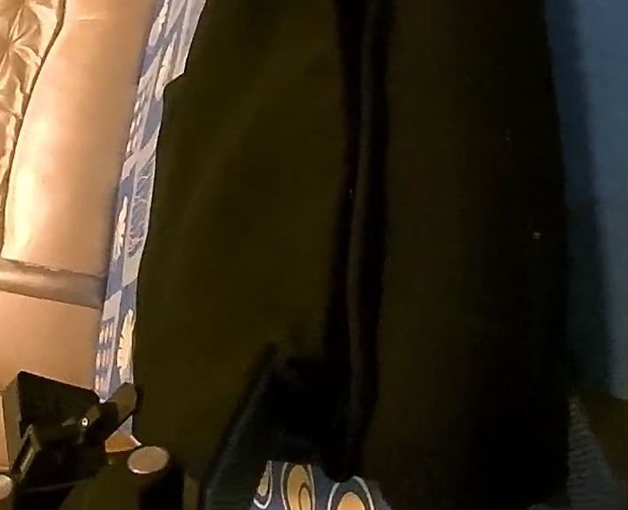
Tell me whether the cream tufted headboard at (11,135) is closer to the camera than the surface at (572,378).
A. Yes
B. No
B.
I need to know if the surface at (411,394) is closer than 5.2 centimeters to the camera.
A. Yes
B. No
B.
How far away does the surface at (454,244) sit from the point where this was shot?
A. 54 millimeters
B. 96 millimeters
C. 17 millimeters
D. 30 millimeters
B.
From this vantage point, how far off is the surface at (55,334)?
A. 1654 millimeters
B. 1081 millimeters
B.
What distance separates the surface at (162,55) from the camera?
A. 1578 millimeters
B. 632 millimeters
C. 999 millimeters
C.
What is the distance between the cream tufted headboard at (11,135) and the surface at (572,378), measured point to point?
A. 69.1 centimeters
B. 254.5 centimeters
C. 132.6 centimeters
C.
